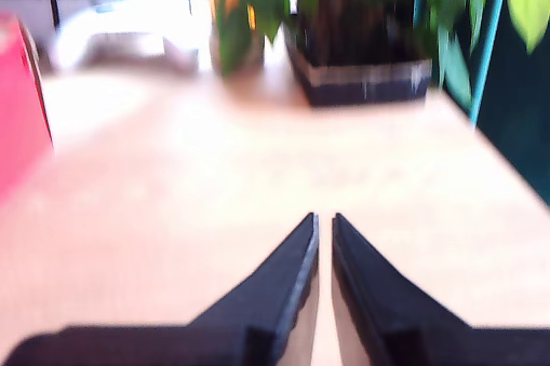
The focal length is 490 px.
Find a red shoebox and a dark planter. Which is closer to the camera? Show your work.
Red shoebox: at (9, 133), depth ≈ 34.3 cm
Dark planter: at (402, 81), depth ≈ 45.8 cm
Compare the depths: 34.3 < 45.8
Answer: red shoebox
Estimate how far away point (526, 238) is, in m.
0.321
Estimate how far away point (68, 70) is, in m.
0.532
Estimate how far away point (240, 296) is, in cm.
8.7
